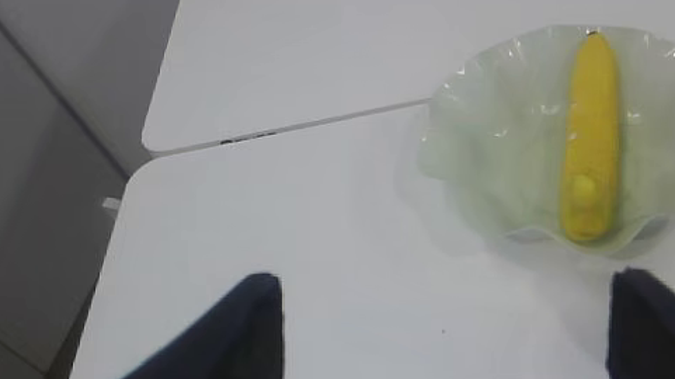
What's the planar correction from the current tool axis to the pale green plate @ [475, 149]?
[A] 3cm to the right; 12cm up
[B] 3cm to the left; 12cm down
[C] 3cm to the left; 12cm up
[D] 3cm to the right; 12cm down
[D] 3cm to the right; 12cm down

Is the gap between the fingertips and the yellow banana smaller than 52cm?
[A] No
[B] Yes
[B] Yes

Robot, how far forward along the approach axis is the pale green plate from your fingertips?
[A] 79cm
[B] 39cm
[B] 39cm

